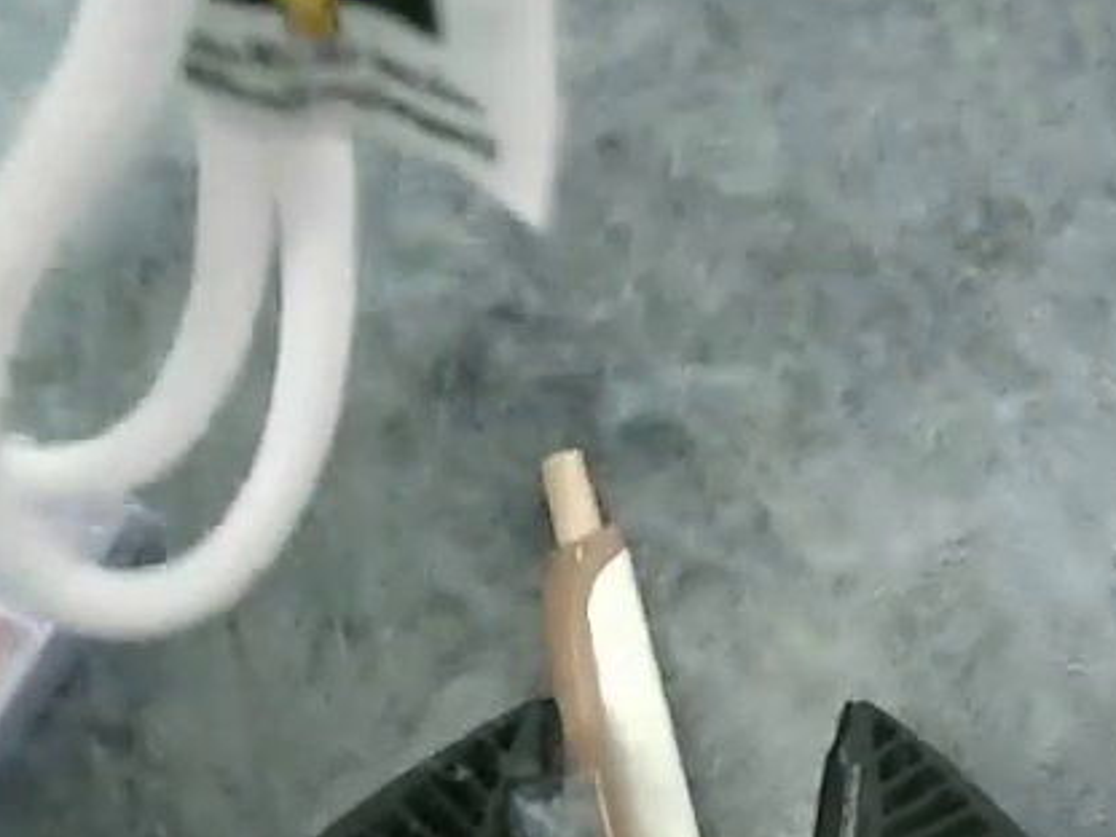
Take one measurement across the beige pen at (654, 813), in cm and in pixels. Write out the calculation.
True span ≈ 1.1 cm
Edge pixels: (606, 825), (692, 804)
Span in pixels = √((692 - 606)² + (825 - 804)²) = 89 px
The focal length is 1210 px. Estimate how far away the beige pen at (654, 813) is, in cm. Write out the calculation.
Distance = focal length × true span / span in pixels = 1210 × 1.1 / 89 = 15.0 cm
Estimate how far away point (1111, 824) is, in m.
0.17
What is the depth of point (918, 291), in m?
0.18
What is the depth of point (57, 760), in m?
0.14
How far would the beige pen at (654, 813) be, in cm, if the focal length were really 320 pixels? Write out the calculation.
Distance = focal length × true span / span in pixels = 320 × 1.1 / 89 = 4.0 cm
